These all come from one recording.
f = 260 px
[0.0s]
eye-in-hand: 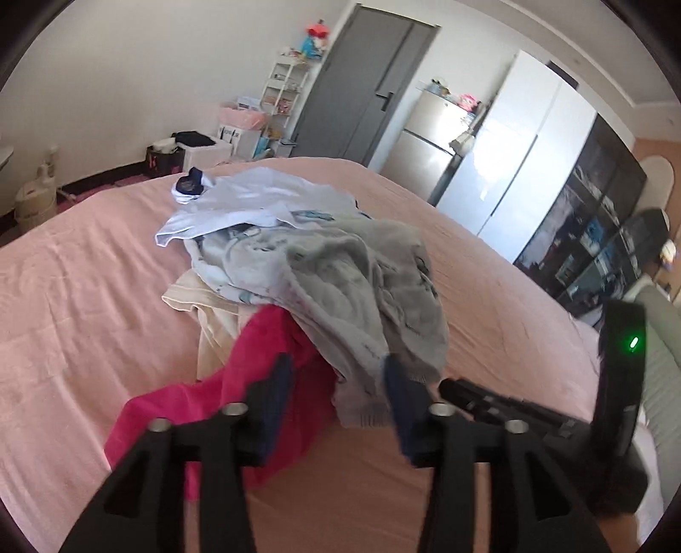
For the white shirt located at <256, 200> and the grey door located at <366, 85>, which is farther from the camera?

grey door

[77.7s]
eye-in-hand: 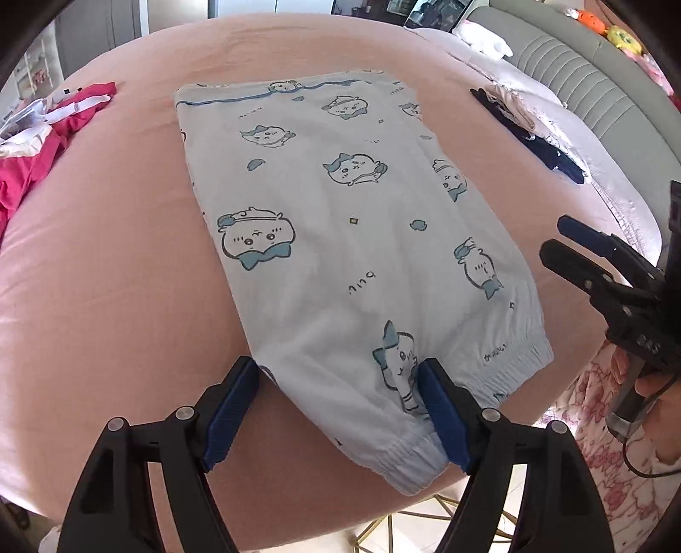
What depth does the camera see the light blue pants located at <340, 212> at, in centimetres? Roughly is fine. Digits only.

14

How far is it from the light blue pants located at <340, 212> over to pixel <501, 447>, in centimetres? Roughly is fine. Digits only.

13

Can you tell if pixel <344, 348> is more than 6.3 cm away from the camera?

yes

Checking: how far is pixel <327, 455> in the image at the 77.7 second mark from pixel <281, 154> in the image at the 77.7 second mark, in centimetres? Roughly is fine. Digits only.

18

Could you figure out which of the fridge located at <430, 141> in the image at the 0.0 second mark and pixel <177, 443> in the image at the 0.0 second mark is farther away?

fridge located at <430, 141> in the image at the 0.0 second mark

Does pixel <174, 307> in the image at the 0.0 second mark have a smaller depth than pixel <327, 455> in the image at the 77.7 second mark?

no

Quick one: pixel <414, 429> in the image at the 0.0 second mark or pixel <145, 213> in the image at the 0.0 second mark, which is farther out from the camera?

pixel <145, 213> in the image at the 0.0 second mark

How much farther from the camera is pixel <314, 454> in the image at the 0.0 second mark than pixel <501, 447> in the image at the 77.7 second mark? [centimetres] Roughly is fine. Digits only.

11

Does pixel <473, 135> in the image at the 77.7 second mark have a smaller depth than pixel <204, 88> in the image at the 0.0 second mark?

yes

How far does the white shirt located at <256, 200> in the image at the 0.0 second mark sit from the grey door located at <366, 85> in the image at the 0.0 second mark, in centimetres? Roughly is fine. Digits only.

250

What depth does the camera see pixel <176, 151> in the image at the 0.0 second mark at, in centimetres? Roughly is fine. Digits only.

124

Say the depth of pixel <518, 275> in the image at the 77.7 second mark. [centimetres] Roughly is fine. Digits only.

14

